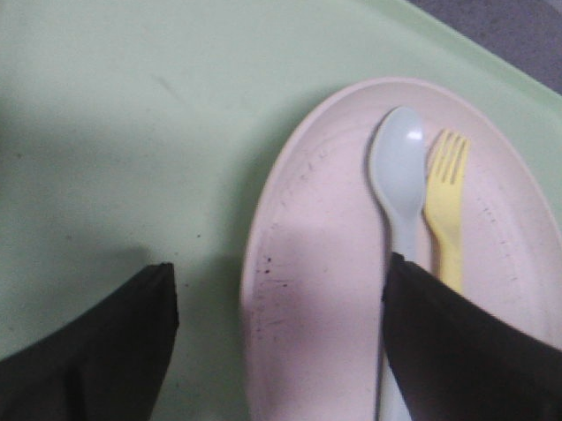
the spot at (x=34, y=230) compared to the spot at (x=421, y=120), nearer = the spot at (x=34, y=230)
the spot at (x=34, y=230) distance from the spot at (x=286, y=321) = 8.9 cm
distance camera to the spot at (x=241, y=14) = 18.1 cm
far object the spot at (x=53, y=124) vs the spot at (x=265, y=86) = the spot at (x=265, y=86)
